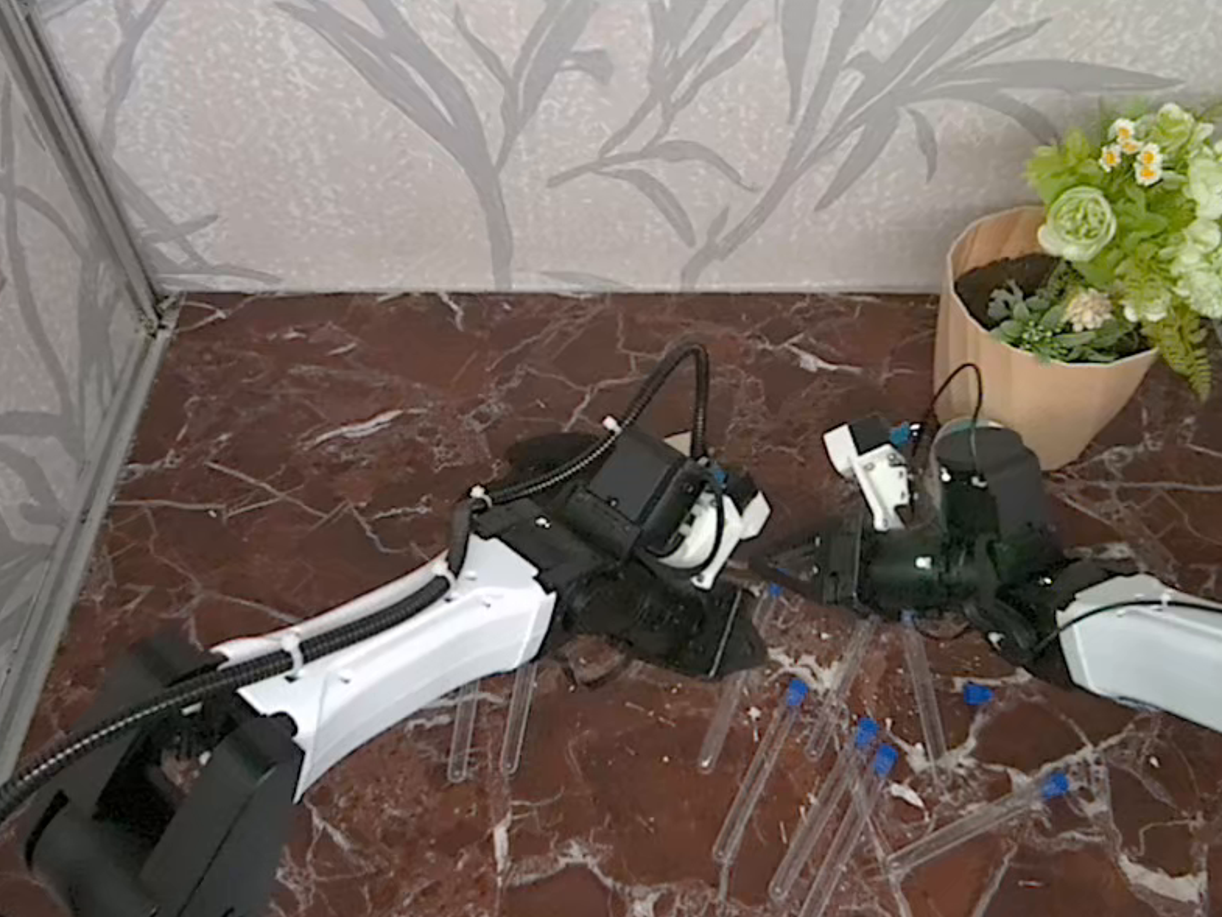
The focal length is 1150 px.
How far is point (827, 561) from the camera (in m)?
0.812
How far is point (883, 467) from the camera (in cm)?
84.9
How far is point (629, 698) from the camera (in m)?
0.942
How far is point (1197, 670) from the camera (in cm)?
57.3
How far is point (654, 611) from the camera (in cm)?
73.0
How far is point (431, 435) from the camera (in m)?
1.120
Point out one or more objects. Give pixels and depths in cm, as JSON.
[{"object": "green white artificial flowers", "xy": [1135, 268], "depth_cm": 88.2}]
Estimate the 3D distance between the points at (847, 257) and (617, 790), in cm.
62.7
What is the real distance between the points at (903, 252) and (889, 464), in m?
0.460
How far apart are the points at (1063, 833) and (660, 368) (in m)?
0.489
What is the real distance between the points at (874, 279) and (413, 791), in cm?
72.2
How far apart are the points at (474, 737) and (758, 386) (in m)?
0.447
